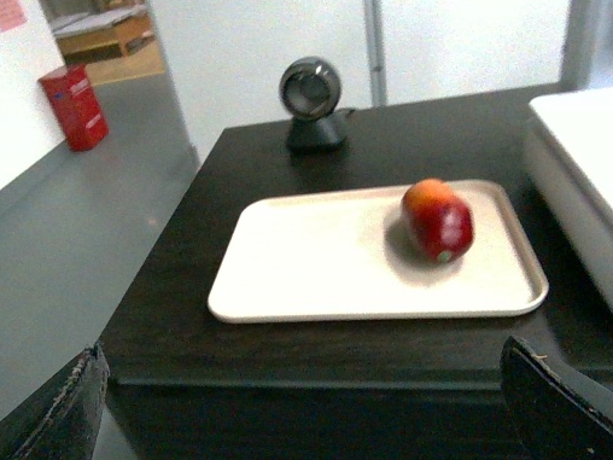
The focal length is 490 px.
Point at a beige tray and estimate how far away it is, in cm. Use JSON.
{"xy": [320, 256], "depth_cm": 52.6}
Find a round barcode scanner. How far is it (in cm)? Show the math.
Pixel: (309, 89)
Endpoints: (306, 57), (318, 150)
Span in the image = √((318 - 306)² + (150 - 57)²) = 94 px
Real span ≈ 13.7 cm
Depth = focal length · real span / span in the image = 490 · 13.7 / 94 = 71.4 cm
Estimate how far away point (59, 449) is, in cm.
8.1
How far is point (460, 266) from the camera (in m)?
0.462
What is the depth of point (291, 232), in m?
0.578
